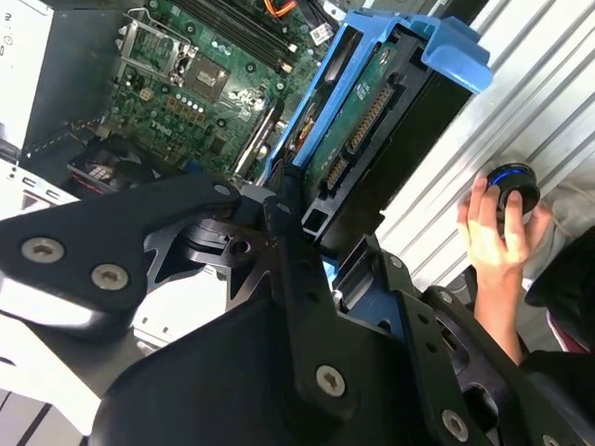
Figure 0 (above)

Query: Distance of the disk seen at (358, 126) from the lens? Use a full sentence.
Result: The range from the camera to the disk seen at (358, 126) is 4.9 inches.
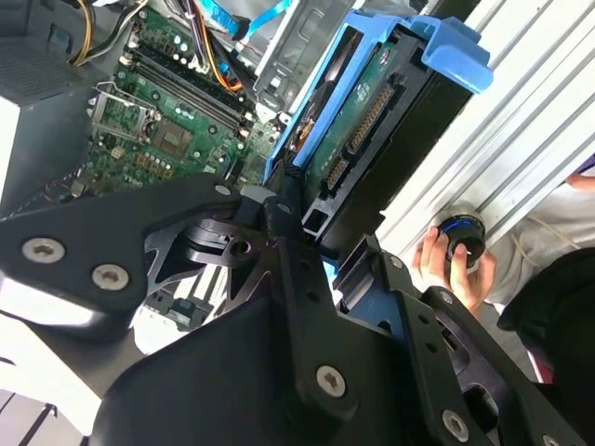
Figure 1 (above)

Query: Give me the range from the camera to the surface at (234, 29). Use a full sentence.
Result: The photo places the surface at (234, 29) at a depth of 8.9 inches.
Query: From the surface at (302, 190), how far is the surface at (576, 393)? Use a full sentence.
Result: The real-world distance between the surface at (302, 190) and the surface at (576, 393) is approximately 28.3 inches.
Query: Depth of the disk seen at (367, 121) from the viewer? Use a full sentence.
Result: From the lens, the disk seen at (367, 121) is about 4.8 inches away.
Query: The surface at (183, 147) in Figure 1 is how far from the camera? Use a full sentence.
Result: The camera sees the surface at (183, 147) in Figure 1 at a depth of 18.1 inches.
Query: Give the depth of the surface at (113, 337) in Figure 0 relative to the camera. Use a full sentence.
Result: From the lens, the surface at (113, 337) in Figure 0 is about 2.6 inches away.
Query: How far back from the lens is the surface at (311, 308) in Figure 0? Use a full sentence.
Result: Relative to the camera, the surface at (311, 308) in Figure 0 sits at a depth of 3.1 inches.
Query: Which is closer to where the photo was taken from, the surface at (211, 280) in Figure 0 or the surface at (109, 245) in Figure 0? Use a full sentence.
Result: Checking the surface at (211, 280) in Figure 0 against the surface at (109, 245) in Figure 0, the one with less depth is the surface at (109, 245) in Figure 0.
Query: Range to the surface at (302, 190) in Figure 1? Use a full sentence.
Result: From the lens, the surface at (302, 190) in Figure 1 is about 5.9 inches away.
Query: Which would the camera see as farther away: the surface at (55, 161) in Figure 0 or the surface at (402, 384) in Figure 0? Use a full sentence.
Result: Given the surface at (55, 161) in Figure 0 and the surface at (402, 384) in Figure 0, the farther one from the lens is the surface at (55, 161) in Figure 0.
